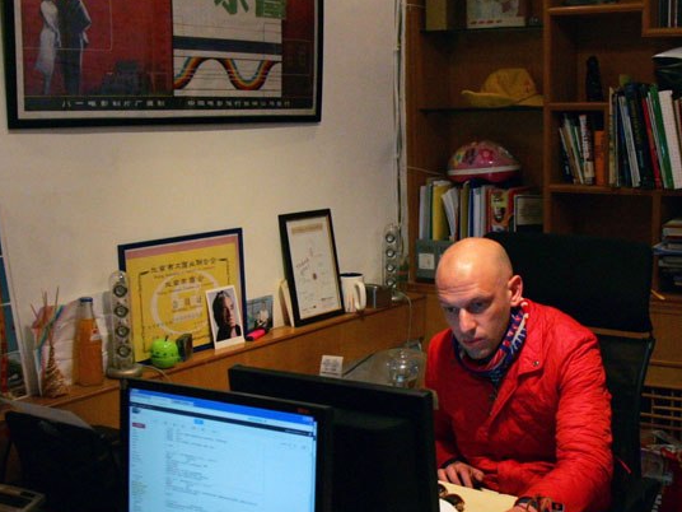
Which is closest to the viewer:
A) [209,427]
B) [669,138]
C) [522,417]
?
[209,427]

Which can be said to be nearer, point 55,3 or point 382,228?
point 55,3

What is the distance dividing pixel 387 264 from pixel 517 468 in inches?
61.2

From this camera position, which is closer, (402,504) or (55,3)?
(402,504)

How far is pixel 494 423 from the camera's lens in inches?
110

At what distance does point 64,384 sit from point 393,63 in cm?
202

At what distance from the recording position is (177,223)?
3201 mm

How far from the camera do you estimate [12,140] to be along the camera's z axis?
2.69 m

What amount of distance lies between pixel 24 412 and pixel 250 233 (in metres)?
1.22

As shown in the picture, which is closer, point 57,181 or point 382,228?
point 57,181

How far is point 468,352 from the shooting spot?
2.80 metres

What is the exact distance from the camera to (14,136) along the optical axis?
8.86 ft

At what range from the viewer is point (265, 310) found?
3503 millimetres

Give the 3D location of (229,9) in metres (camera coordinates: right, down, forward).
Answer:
(-0.34, -0.75, 3.34)

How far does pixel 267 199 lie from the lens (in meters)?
3.55

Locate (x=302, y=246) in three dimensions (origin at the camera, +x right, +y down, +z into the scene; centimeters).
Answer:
(-13, -3, 366)

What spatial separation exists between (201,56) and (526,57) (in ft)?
5.18

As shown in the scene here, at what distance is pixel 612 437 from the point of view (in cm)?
275

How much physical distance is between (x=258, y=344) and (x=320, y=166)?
2.49ft

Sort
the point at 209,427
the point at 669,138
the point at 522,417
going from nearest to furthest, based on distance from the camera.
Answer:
the point at 209,427, the point at 522,417, the point at 669,138

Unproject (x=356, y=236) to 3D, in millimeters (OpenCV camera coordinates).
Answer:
(56, -71, 4013)

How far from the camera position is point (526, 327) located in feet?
9.11

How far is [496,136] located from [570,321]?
67.5 inches
